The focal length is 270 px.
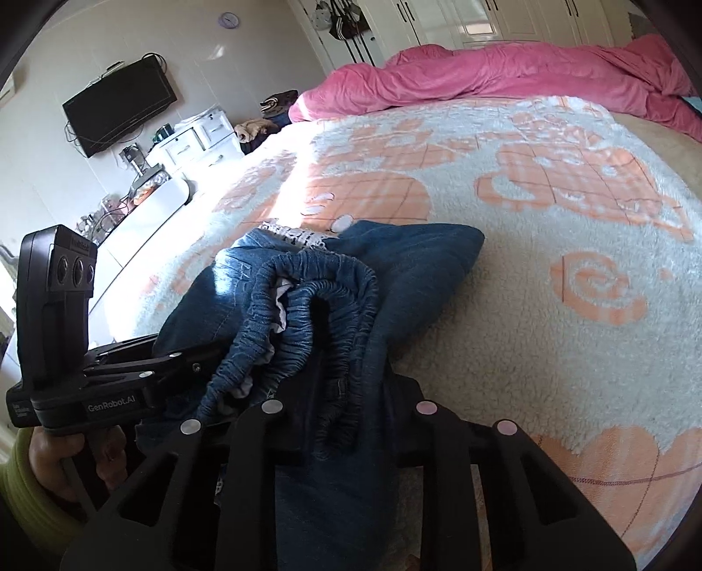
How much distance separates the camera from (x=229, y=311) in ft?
0.501

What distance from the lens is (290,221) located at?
0.324 metres

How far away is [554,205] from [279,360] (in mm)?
239

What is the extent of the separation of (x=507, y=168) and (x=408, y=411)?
0.277 m

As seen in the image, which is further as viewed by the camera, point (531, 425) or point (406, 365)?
point (406, 365)

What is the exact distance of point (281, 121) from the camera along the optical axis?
1.959m

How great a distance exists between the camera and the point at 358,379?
101mm

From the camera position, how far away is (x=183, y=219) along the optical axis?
60.6 centimetres

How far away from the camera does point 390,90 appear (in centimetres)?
63.7

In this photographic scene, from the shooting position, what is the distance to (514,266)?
15.1 cm

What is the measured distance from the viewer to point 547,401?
0.090m

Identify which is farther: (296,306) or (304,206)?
(304,206)

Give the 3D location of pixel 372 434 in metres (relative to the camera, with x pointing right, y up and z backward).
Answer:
(0.009, -0.057, -0.095)

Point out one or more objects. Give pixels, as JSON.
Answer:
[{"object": "pink duvet", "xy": [505, 75]}, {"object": "wall TV", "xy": [119, 106]}]

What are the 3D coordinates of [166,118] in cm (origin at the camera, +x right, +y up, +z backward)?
(-129.9, 120.5, -129.1)

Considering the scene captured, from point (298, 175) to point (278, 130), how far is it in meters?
1.716

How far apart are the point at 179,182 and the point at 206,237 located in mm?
1226

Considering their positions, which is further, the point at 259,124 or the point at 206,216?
the point at 259,124
